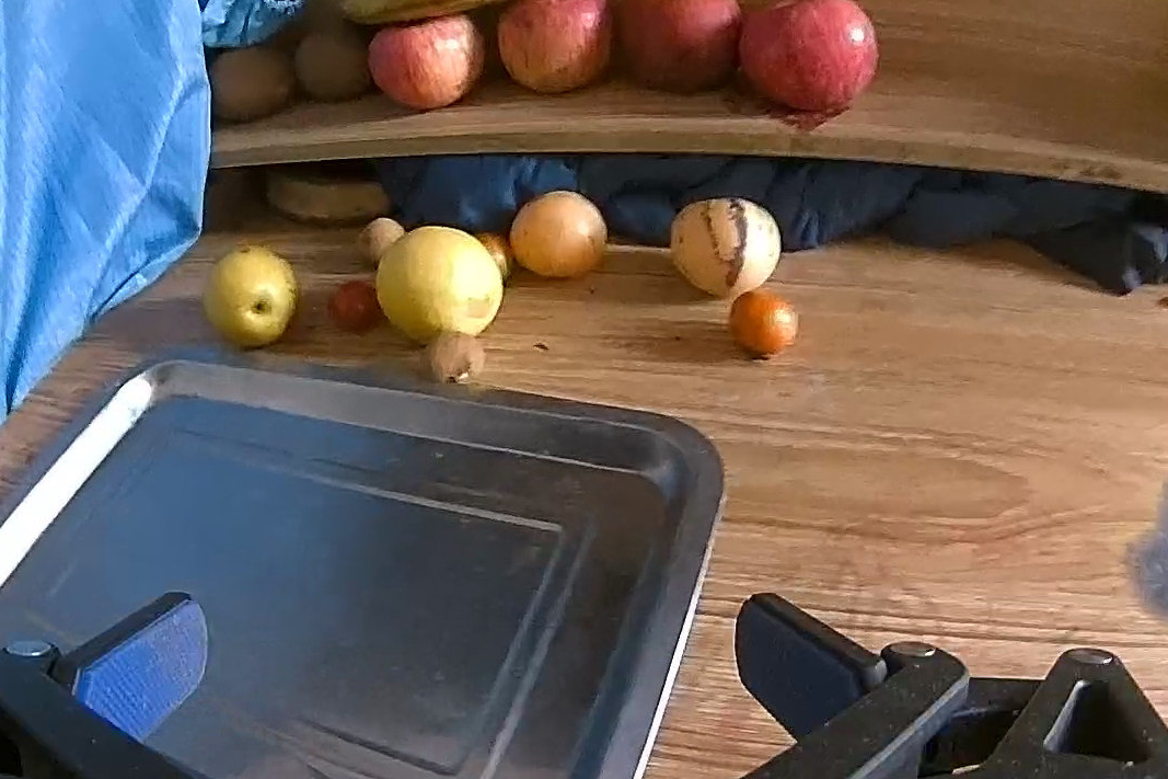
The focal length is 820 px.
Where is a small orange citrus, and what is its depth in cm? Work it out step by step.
Location: (763, 323)
Opposite edges: (747, 293), (778, 354)
Span in pixels = sqrt((778 - 747)^2 + (354 - 293)^2) = 68 px
Real span ≈ 2.9 cm
Distance = focal length * real span / span in pixels = 820 * 2.9 / 68 = 35.0 cm
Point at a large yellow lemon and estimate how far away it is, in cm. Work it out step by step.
Location: (440, 284)
Opposite edges: (375, 293), (503, 272)
Span in pixels = sqrt((503 - 375)^2 + (293 - 272)^2) = 130 px
Real span ≈ 6.1 cm
Distance = focal length * real span / span in pixels = 820 * 6.1 / 130 = 38.5 cm
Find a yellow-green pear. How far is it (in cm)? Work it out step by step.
Location: (250, 296)
Opposite edges: (225, 340), (275, 254)
Span in pixels = sqrt((275 - 225)^2 + (340 - 254)^2) = 99 px
Real span ≈ 5.0 cm
Distance = focal length * real span / span in pixels = 820 * 5.0 / 99 = 41.4 cm
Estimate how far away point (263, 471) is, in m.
0.352
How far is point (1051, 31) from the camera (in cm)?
34.0
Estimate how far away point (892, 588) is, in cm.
24.4
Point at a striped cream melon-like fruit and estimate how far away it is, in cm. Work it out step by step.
Location: (727, 245)
Opposite edges: (725, 198), (725, 297)
Span in pixels = 297 - 198 = 99 px
Real span ≈ 4.5 cm
Distance = focal length * real span / span in pixels = 820 * 4.5 / 99 = 37.3 cm
